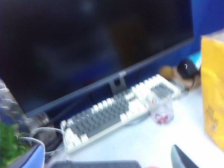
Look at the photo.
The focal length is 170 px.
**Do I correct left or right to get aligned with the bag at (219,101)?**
right

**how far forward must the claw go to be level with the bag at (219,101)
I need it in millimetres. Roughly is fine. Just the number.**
225

